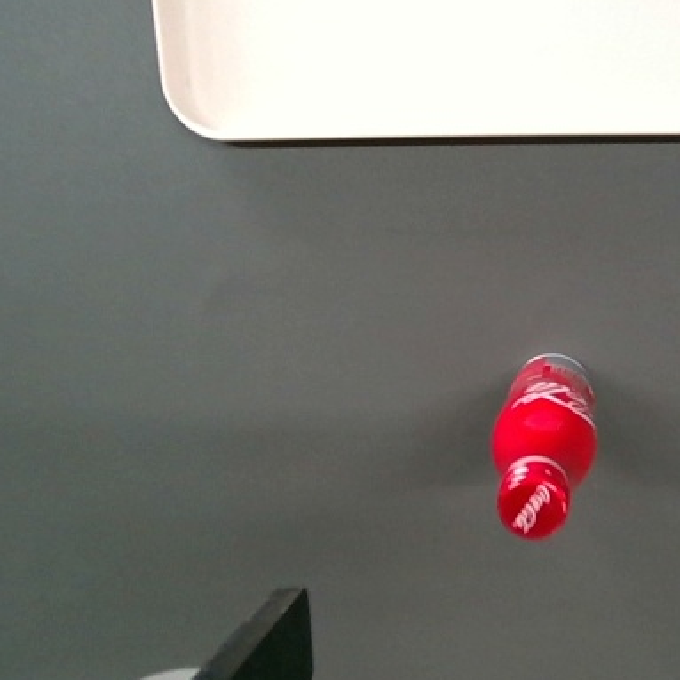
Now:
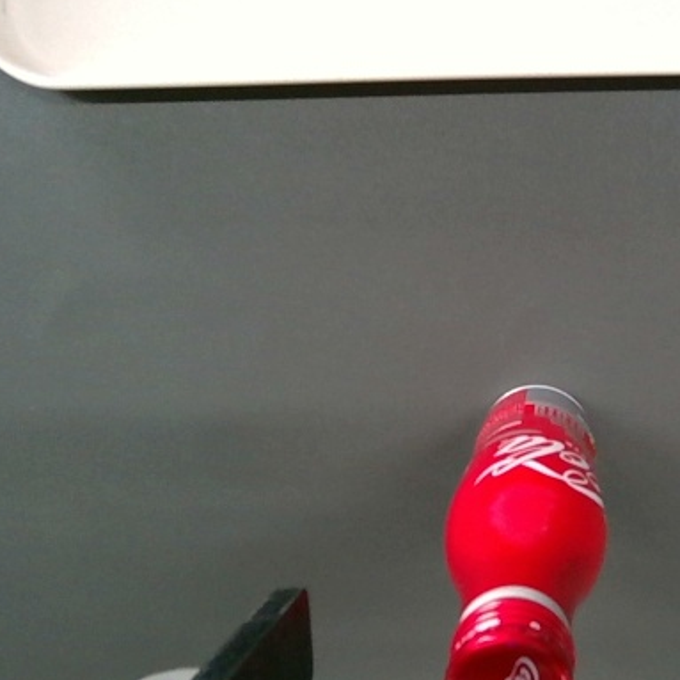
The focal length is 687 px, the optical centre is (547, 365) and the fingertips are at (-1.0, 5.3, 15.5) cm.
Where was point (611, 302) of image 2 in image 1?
[608, 295]
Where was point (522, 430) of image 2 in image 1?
[542, 379]
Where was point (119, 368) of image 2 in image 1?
[251, 336]
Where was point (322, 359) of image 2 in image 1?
[396, 331]
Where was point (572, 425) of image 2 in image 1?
[577, 379]
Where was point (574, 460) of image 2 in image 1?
[577, 398]
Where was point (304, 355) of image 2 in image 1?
[384, 328]
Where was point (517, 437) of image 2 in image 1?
[538, 383]
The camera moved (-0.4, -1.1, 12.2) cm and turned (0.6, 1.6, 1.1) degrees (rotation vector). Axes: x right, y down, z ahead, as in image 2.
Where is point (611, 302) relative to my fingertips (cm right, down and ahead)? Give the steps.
Same point in image 1: (608, 295)
Lens distortion: small
Corrected for the turn = (608, 295) rotated by (-0.6, -1.6, -1.1) degrees = (587, 301)
Parallax in x = 587 - 611 = -24 px
Pixels from centre = 587 - 547 = 40 px
Depth = (focal length * move right - pixels from centre * move ahead) / parallax = (687 * (-0.4) - 40 * 12.2) / (-24) = (-274.8 - 488) / (-24) = -762.8 / (-24) = 31.8 cm
Right of the camera = (x - centre x) * depth / focal length = (611 - 547) * 31.8 / 687 = 3.0 cm
Down from the camera = (y - centre y) * depth / focal length = (302 - 365) * 31.8 / 687 = -2.9 cm
Offset = (right, down, depth) - fingertips = (3.0, -2.9, 31.8) - (-1.0, 5.3, 15.5) = (4.0, -8.2, 16.3) cm
Is that point where the fingertips would close? no
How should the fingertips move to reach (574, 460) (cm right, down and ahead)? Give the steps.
Same point in image 1: (577, 398)
Lens distortion: small
Corrected for the turn = (577, 398) rotated by (-0.6, -1.6, -1.1) degrees = (559, 405)
Parallax in y = 405 - 460 = -55 px
Pixels from centre = 405 - 365 = 40 px
Depth = (focal length * move down - pixels from centre * move ahead) / parallax = (687 * (-1.1) - 40 * 12.2) / (-55) = (-755.7 - 488) / (-55) = -1243.7 / (-55) = 22.6 cm
Right of the camera = (x - centre x) * depth / focal length = (574 - 547) * 22.6 / 687 = 0.9 cm
Down from the camera = (y - centre y) * depth / focal length = (460 - 365) * 22.6 / 687 = 3.1 cm
Offset = (right, down, depth) - fingertips = (0.9, 3.1, 22.6) - (-1.0, 5.3, 15.5) = (1.9, -2.2, 7.1) cm
Is that point where the fingertips would close? no
